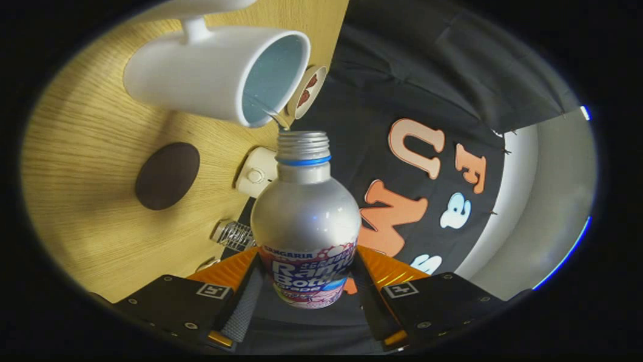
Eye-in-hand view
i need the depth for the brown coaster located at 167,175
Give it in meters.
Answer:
0.173 m
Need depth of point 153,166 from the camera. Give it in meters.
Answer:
0.142 m
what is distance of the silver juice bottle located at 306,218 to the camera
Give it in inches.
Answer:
3.8 in
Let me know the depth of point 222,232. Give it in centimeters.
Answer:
40.7 cm
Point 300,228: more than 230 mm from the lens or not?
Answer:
no
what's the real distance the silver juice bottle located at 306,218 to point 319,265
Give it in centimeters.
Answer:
3.6 cm
